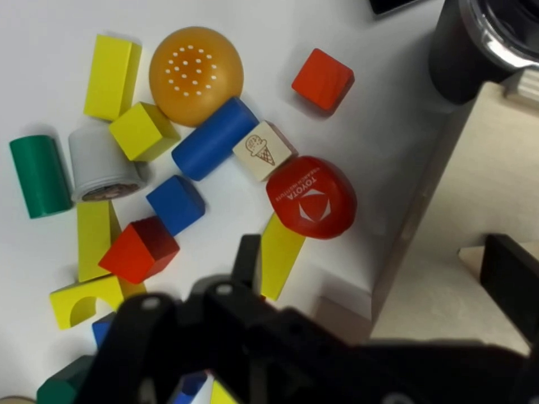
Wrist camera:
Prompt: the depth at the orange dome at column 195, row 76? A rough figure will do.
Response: 28cm

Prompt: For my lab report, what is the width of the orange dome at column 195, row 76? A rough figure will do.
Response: 7cm

